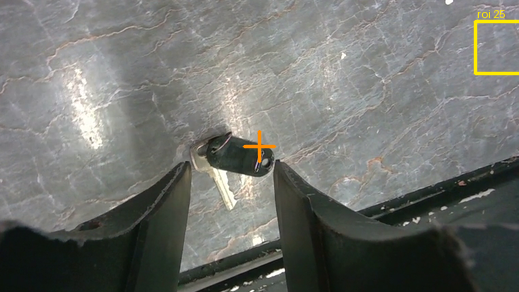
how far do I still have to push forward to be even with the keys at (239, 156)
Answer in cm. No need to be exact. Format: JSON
{"answer_cm": 3}
